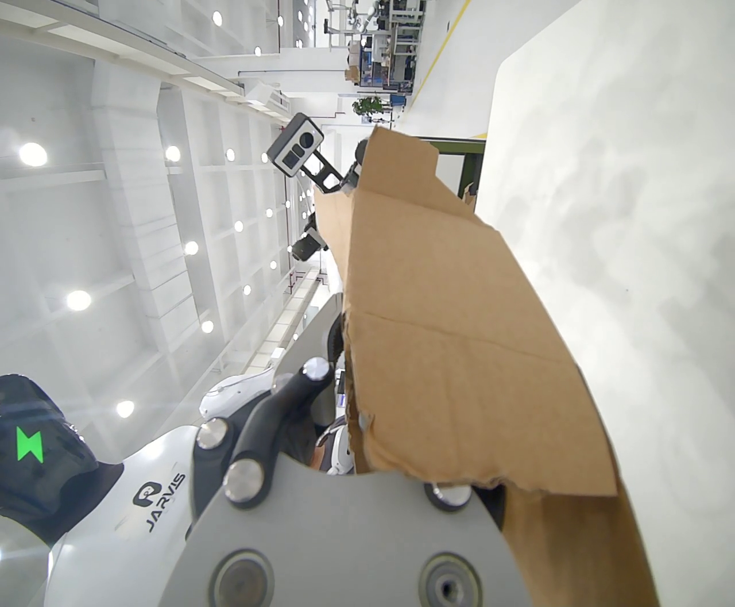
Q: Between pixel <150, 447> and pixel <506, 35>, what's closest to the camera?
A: Pixel <150, 447>.
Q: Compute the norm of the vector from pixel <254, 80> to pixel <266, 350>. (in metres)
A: 5.49 meters.
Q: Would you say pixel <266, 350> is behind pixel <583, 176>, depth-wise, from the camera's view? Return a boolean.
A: True
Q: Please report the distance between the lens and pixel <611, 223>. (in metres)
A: 0.25 meters.
